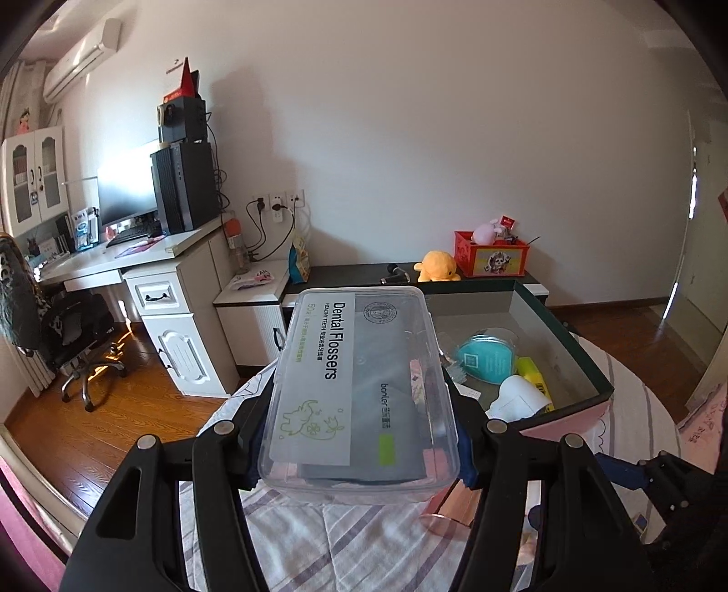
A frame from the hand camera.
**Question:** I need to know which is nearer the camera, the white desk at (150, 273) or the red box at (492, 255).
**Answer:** the white desk

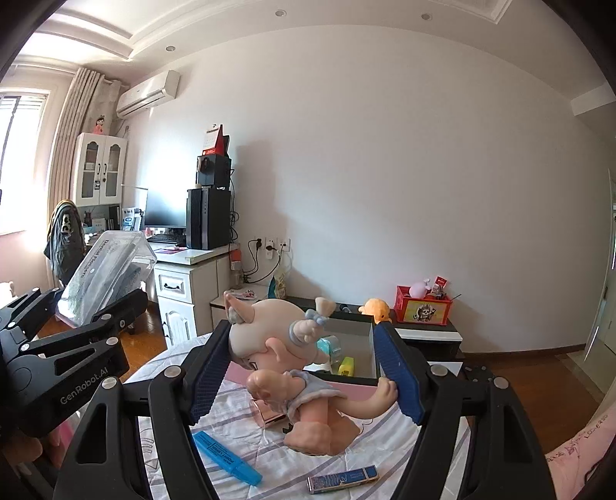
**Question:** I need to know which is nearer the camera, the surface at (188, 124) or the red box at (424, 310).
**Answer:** the red box at (424, 310)

